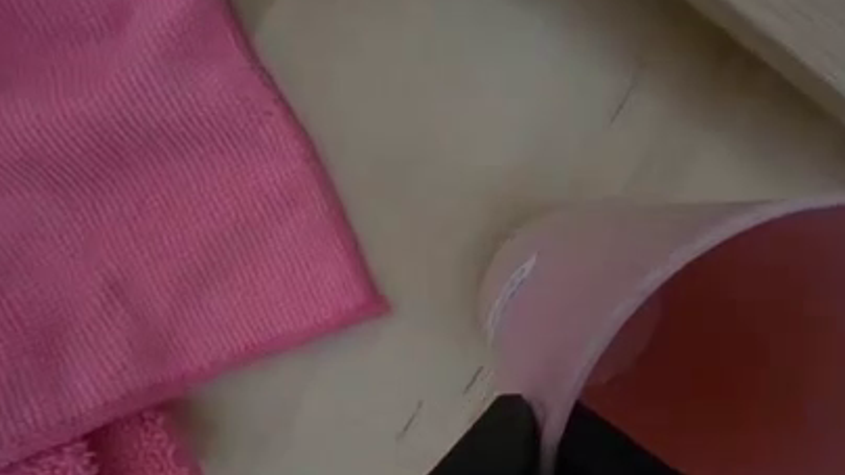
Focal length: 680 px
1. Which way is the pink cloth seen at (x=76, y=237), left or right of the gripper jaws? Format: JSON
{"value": "left"}
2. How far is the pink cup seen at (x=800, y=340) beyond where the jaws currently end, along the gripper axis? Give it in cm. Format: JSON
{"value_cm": 3.8}
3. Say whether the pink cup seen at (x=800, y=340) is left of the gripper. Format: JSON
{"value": false}
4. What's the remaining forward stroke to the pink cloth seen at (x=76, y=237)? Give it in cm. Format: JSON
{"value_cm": 7.4}
